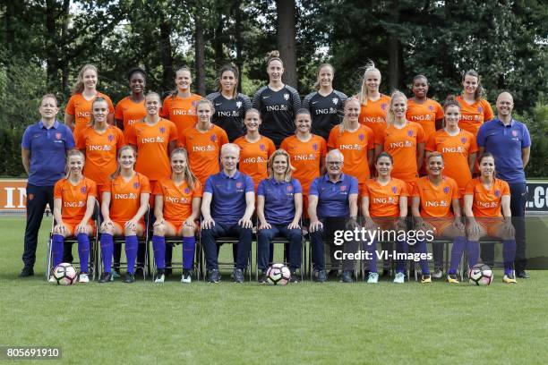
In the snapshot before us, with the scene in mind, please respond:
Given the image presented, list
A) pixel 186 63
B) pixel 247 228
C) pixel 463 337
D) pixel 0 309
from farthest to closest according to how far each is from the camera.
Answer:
pixel 186 63
pixel 247 228
pixel 0 309
pixel 463 337

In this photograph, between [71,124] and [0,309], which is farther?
[71,124]

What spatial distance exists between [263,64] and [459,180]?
44.1 meters

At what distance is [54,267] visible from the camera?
17.5m

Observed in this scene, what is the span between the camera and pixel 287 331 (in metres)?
12.0

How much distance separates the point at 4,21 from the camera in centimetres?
5678

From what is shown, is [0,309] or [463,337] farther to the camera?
[0,309]

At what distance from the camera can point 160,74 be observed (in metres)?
66.0

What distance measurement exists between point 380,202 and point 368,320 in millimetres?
5134

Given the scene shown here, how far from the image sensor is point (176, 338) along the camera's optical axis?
11484 mm

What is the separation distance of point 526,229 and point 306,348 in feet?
27.1

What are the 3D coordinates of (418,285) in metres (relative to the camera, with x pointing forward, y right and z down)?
(17.11, 1.41, 1.01)

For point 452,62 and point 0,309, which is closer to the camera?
point 0,309

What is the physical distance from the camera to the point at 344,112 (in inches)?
731

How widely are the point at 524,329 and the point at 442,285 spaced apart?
483 cm

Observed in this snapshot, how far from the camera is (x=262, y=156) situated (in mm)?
18578

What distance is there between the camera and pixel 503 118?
18.7m

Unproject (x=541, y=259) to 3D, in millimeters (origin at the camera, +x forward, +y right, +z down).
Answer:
(19469, 2967, 860)

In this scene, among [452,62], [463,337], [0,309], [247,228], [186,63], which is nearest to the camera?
[463,337]

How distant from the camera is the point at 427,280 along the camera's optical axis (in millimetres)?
17578

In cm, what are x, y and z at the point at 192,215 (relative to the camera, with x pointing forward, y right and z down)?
(1784, -83, 33)

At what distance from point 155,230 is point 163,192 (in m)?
0.53

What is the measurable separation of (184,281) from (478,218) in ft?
10.1
